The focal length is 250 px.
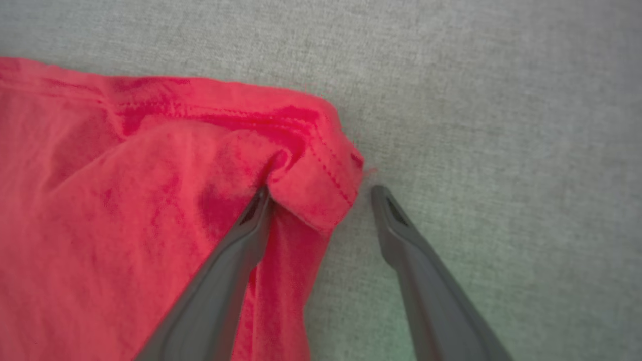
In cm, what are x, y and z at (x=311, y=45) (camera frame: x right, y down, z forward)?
(-0.4, -6.2, 11.3)

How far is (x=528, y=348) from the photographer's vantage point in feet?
0.306

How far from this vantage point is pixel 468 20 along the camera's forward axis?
0.103 m

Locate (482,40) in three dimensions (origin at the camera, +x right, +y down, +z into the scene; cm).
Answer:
(7.0, -5.9, 10.1)

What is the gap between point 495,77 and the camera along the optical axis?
0.328 feet

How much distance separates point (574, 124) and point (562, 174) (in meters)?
0.021

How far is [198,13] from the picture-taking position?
12.4cm

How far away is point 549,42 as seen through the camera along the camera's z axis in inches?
3.81

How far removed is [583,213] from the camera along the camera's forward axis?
92mm

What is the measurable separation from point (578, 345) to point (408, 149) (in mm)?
106

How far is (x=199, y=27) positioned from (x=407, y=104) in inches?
4.35

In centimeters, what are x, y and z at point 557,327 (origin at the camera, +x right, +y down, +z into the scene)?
(9.7, 6.1, 9.2)

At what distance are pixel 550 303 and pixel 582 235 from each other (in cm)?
3.0

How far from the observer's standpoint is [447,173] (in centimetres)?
10.1

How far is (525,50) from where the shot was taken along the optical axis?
0.098 metres

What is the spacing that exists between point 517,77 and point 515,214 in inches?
2.22

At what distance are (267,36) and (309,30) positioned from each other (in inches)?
0.83

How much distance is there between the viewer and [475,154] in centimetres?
10.0
